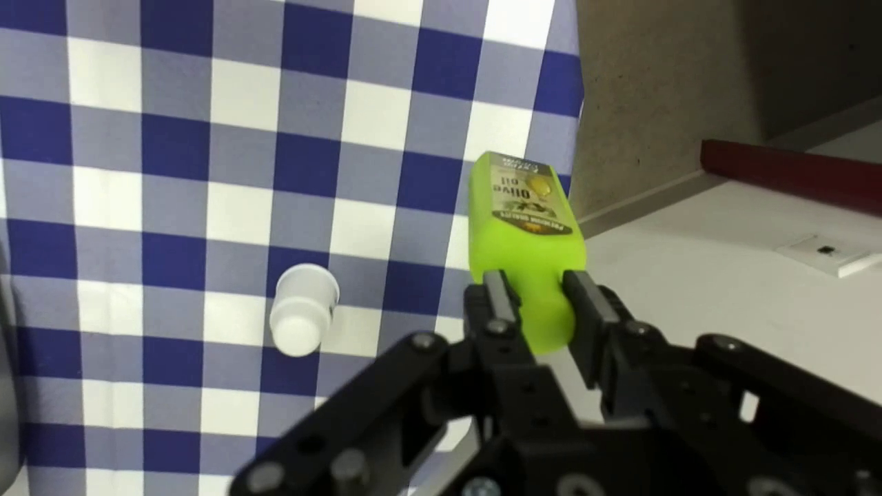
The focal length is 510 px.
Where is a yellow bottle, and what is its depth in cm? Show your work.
Pixel: (525, 236)
Edge pixels: (469, 253), (585, 251)
Size in pixels = √((585 − 469)² + (253 − 251)²) = 116 px
True size ≈ 4.0 cm
Distance = focal length × true size ÷ size in pixels = 510 × 4.0 ÷ 116 = 17.6 cm
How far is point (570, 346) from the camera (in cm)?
15.6
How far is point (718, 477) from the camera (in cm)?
7.4
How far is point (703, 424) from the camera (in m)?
0.09
